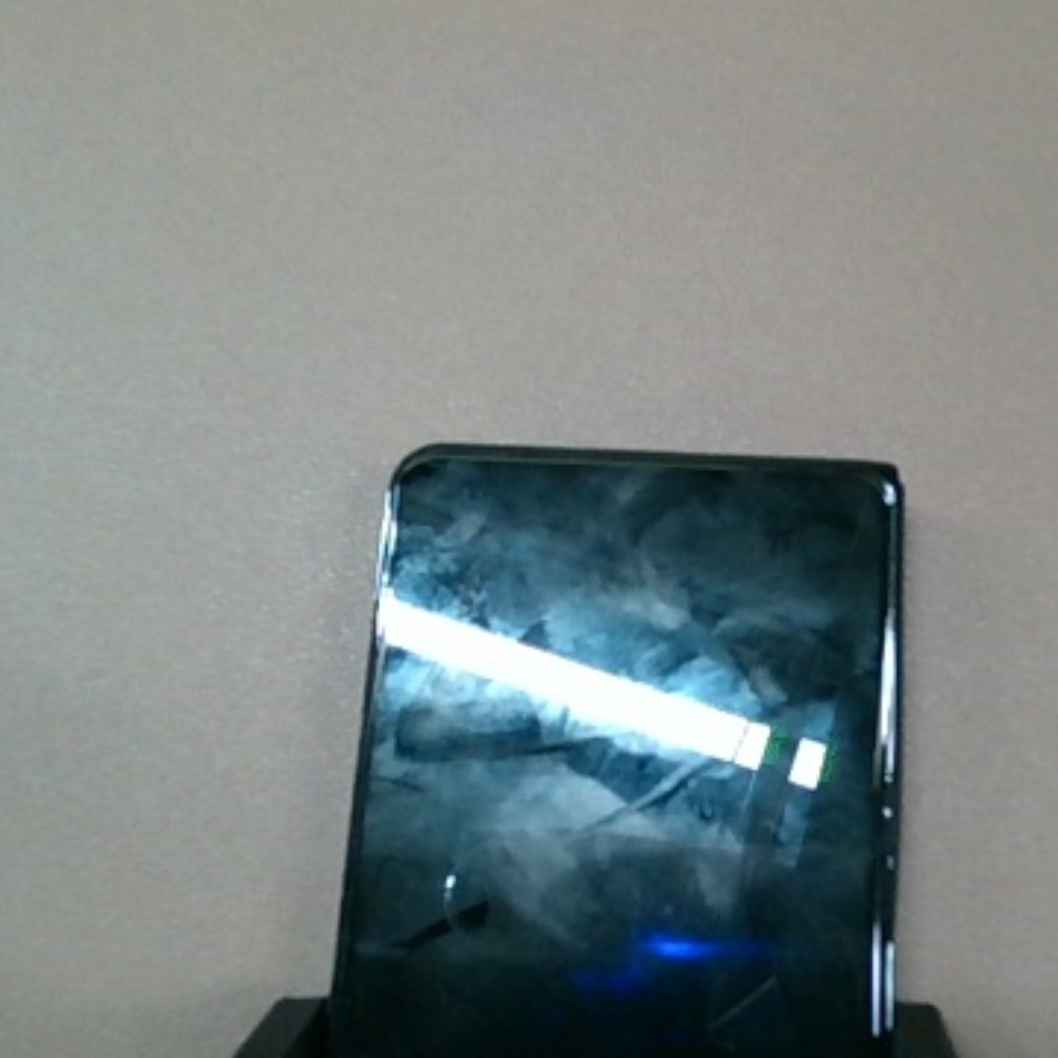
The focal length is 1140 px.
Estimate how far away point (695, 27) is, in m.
0.187
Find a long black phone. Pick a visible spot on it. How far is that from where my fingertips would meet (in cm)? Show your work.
Where the fingertips would meet: at (614, 1050), depth ≈ 16.4 cm
Long black phone: at (612, 991), depth ≈ 14.2 cm
Ahead = object depth - fingertip depth = 14.2 - 16.4 = -2.2 cm
Right of the fingertips ≈ 0.1 cm
Down from the fingertips ≈ -1.5 cm
Distance = √(ahead² + right² + down²) = √((-2.2)² + 0.1² + (-1.5)²) = 2.7 cm
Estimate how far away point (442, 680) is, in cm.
15.1
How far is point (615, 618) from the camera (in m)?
0.151
